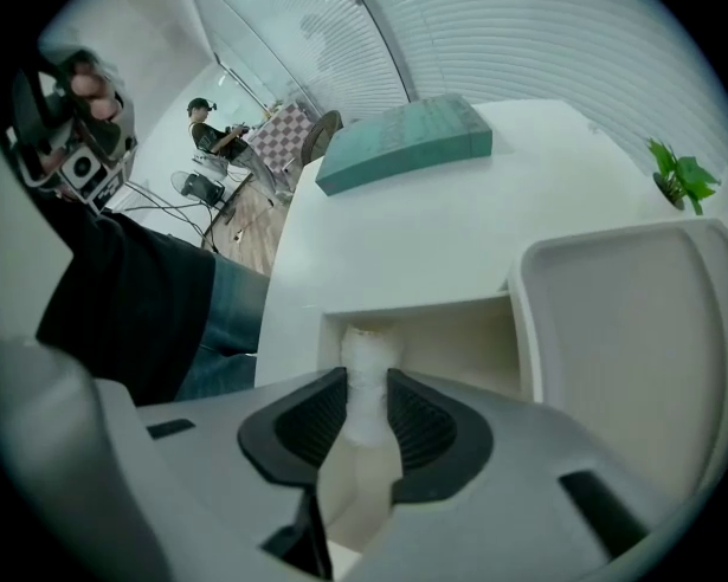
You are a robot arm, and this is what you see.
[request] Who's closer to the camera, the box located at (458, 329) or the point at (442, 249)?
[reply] the box located at (458, 329)
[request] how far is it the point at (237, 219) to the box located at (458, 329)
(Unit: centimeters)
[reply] ~443.5 centimeters
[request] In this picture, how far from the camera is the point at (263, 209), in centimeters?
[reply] ~276.4 centimeters
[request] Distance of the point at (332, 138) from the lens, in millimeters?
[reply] ~278 millimeters
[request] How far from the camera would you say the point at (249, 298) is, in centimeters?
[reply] ~32.1 centimeters
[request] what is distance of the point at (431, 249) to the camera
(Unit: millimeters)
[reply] ~172 millimeters
